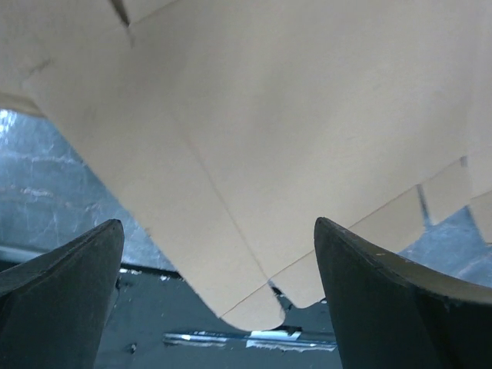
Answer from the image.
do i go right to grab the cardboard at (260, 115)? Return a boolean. true
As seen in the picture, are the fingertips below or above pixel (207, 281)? above
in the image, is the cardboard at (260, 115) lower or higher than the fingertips higher
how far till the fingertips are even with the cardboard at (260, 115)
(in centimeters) 11.6 cm
